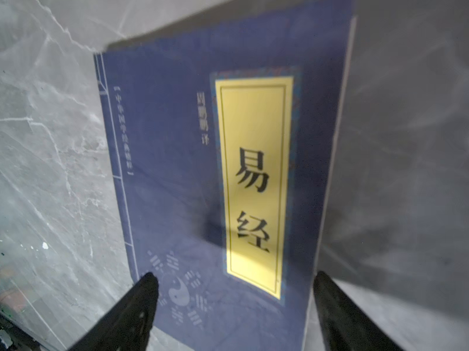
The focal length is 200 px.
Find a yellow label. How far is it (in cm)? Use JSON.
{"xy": [253, 100], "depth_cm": 7.5}
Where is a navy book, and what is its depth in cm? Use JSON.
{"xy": [220, 99], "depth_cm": 8.1}
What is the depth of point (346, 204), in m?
0.088
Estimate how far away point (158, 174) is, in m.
0.111
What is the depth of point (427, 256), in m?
0.081
